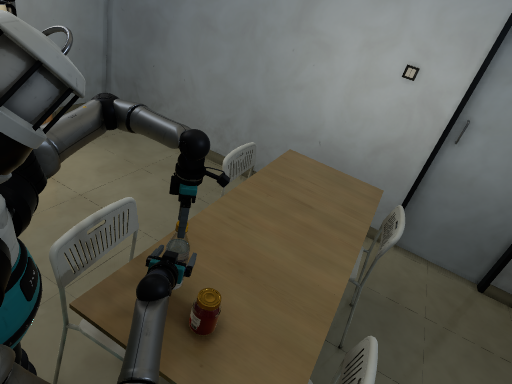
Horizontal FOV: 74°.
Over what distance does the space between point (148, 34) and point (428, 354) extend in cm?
331.7

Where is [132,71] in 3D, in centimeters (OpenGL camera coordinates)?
(-122.5, 119.5, -336.1)

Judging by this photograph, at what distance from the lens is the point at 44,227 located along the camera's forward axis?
2.037 m

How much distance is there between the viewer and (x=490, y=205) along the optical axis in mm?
2416

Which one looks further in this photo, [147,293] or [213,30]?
[213,30]

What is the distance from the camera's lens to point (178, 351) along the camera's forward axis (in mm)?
808

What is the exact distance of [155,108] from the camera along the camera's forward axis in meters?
3.399

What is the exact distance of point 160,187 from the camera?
270.0 centimetres

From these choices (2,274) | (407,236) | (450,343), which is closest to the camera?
(2,274)

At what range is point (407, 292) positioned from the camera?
237.9cm

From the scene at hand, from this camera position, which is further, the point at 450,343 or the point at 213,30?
the point at 213,30

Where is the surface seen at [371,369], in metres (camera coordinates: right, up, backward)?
(0.299, -0.459, -0.877)

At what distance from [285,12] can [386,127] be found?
3.707 ft

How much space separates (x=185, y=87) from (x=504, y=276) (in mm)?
3017

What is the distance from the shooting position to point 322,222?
145.1 centimetres

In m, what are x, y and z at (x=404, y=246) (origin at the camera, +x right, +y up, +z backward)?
(1.234, -0.453, -2.816)

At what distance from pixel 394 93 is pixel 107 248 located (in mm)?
2103

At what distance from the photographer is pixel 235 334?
886 millimetres

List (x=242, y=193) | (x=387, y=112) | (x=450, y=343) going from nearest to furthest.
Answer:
(x=242, y=193), (x=450, y=343), (x=387, y=112)

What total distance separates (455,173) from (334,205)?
1.372m

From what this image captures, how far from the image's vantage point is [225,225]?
126.4 centimetres

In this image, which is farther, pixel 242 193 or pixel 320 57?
pixel 320 57

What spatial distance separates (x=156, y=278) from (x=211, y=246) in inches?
18.33
